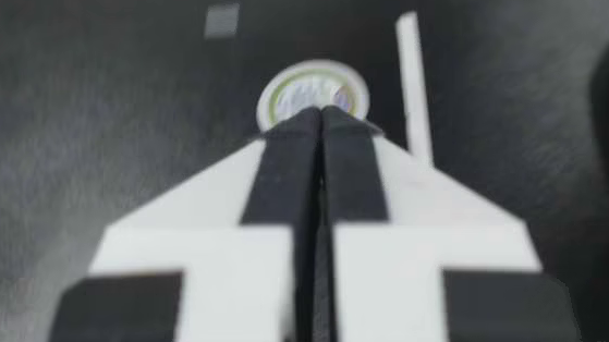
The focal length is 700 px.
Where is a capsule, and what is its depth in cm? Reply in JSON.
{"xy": [313, 93], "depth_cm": 36.1}
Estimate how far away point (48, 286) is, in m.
0.32
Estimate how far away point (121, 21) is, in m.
0.42
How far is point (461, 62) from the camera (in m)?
0.36
